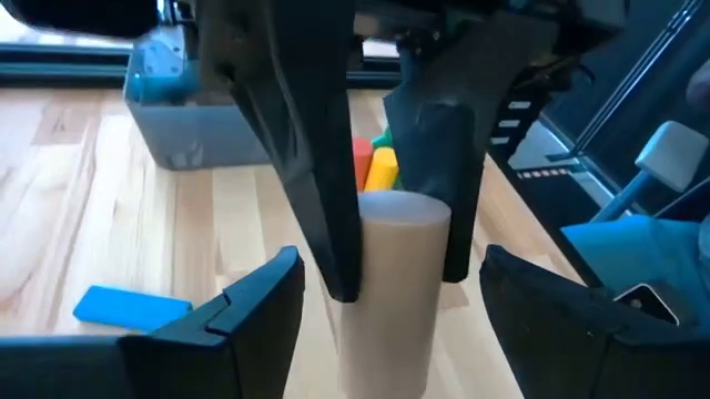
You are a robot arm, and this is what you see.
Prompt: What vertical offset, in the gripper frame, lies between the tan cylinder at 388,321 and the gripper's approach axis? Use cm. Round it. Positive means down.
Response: +1

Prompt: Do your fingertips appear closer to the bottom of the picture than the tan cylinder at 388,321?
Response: No.

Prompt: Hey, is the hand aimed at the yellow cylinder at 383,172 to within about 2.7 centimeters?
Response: No.

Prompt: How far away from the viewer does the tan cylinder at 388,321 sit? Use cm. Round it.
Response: 10

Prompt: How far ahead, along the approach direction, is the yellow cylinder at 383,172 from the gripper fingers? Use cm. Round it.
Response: 25

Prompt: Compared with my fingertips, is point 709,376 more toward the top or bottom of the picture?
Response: Bottom.

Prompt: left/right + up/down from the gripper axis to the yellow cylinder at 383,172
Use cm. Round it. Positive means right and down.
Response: +1, +4

